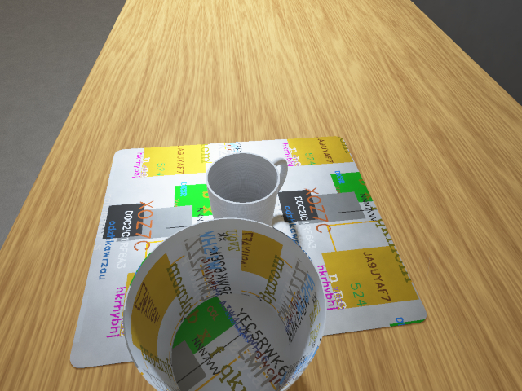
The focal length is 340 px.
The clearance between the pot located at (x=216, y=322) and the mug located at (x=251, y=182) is 1.5 inches.
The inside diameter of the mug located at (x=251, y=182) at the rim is 3.1 inches.
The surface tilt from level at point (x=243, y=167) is 87 deg.
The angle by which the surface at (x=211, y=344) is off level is 0 deg.
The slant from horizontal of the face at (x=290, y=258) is 84 deg.
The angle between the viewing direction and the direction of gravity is 42 deg.
